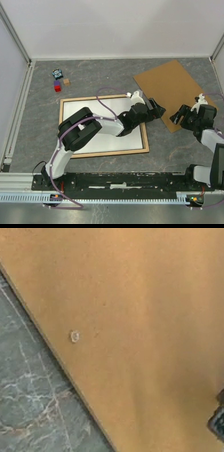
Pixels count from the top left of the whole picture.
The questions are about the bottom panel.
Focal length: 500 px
- How far away does pixel <151, 297> sit from the point where this was shot?
- approx. 237 mm
- Report the depth value at pixel <86, 312>.
- approx. 204 mm
- How far into the scene is pixel <143, 236>, counting from the camera?
- approx. 235 mm
- In this photo, does pixel <118, 444> lie less than 310 mm from the point the shot was taken from?
- yes
- Judge whether pixel <94, 436> lies more than 510 mm away from the camera.
- no
- Give me the depth of pixel <135, 320>.
- approx. 227 mm
- Guess how far pixel <152, 425> is from the lens.
- approx. 233 mm
